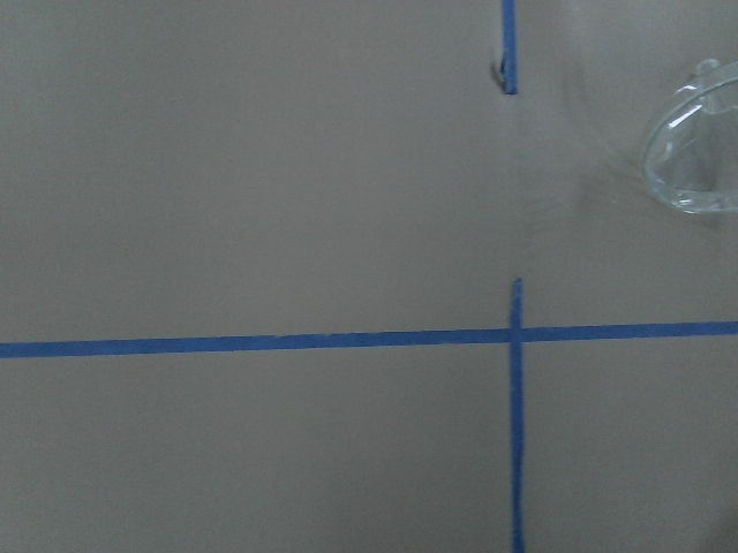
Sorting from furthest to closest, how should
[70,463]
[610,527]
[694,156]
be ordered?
[694,156], [610,527], [70,463]

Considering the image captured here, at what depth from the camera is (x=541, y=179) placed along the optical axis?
1.286 feet

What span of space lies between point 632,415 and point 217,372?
29.3 cm

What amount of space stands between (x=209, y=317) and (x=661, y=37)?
15.63 inches

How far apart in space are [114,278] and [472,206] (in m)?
0.253

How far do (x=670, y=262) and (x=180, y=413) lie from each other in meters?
0.365

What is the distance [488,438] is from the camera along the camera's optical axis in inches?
14.65

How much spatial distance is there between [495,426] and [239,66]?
1.025ft

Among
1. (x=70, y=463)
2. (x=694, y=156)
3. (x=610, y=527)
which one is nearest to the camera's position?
(x=70, y=463)

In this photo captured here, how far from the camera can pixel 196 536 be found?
0.353 meters

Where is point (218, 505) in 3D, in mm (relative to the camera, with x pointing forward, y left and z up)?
(355, 100, -151)

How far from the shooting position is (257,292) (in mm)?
369

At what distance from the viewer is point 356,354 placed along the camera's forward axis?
371 millimetres

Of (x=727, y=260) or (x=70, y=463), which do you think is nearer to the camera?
(x=70, y=463)

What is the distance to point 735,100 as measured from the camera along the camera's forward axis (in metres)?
0.407

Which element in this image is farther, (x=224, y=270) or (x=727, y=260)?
(x=727, y=260)

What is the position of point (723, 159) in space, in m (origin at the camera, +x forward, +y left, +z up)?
(0.403, -0.268, 0.090)

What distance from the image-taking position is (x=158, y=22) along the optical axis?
1.244 feet

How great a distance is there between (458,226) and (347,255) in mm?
82

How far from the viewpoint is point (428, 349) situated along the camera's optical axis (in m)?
0.375

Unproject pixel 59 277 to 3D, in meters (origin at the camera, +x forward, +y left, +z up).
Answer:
(0.360, 0.208, 0.001)

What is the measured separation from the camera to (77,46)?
1.224 feet
